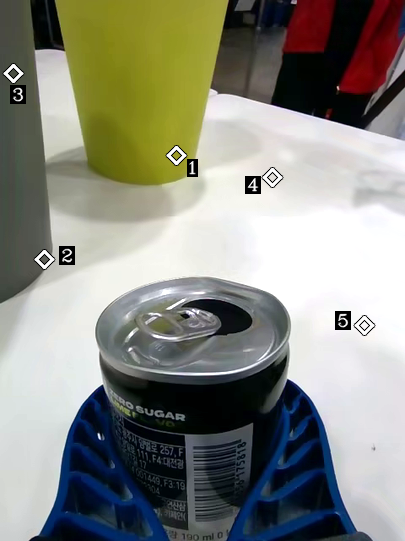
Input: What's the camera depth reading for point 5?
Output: That's 11.8 inches.
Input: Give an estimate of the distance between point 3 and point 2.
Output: Around 5.9 inches, point to point.
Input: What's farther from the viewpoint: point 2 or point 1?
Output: It would be point 1.
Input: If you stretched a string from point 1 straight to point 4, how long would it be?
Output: roughly 6.5 inches
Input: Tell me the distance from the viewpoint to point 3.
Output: I'd estimate 7.7 inches.
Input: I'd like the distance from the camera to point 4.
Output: Roughly 20.3 inches.
